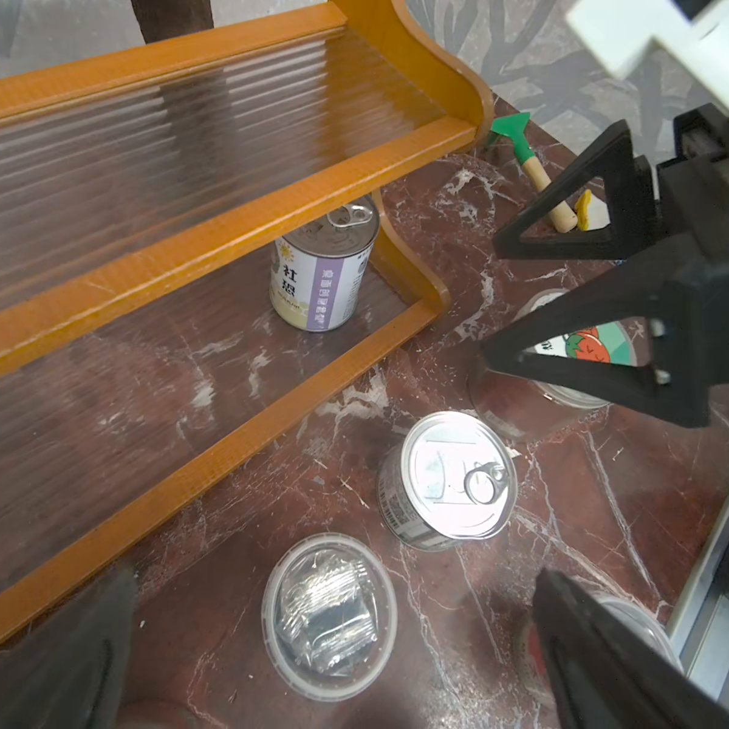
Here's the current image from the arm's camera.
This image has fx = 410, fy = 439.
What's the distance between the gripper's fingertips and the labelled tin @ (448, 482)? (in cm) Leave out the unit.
17.4
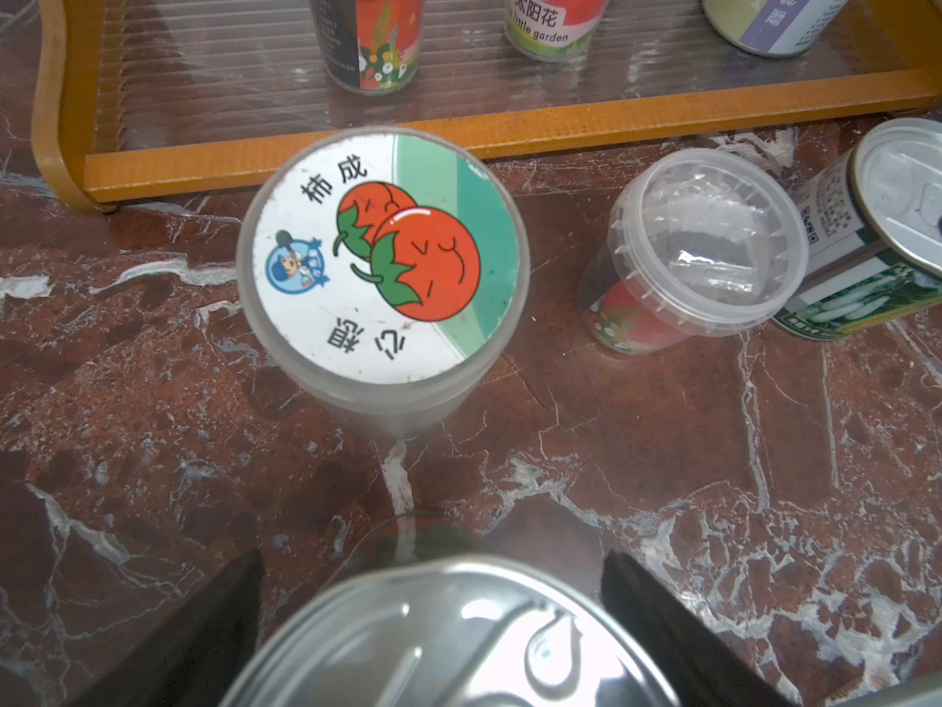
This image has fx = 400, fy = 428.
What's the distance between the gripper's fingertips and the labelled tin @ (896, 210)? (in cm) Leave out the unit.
22.8
